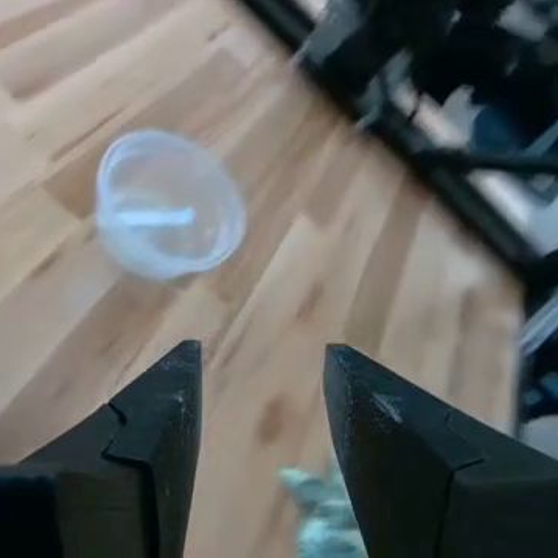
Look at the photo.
**Question:** Tell me how far the end effector's fingertips are from the round tub located at 170,201. Give it in mm. No need to be exact. Tell me briefly.
**Answer:** The gap is 311 mm.

